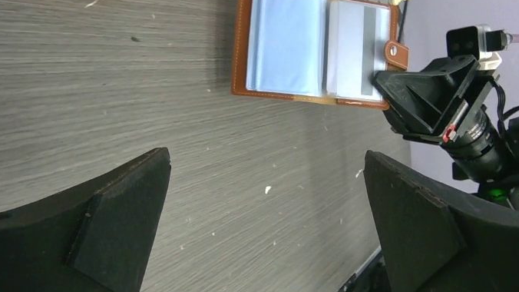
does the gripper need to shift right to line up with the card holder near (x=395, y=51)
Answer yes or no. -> Yes.
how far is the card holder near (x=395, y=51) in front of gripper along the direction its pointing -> 16.8 cm.
